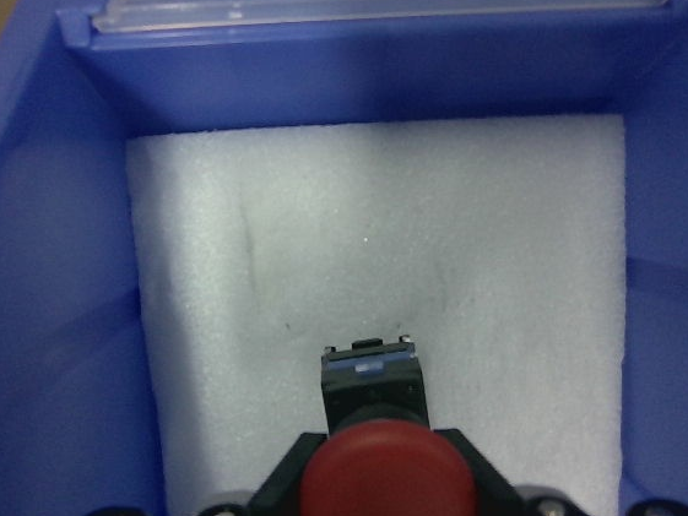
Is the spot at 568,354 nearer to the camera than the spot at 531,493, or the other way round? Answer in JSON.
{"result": "spot at 531,493"}
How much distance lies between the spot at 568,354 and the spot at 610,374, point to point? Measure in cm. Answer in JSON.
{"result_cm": 1.8}
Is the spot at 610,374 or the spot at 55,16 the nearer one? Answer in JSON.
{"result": "spot at 55,16"}
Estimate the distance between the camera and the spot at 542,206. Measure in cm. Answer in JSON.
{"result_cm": 20.1}
